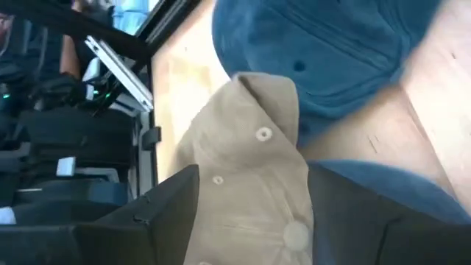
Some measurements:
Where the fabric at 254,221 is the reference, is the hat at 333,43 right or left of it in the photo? right
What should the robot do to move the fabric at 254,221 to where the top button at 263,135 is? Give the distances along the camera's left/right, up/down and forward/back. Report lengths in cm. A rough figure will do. right 0, then up 6, then back 3
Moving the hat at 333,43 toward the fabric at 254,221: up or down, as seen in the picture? down
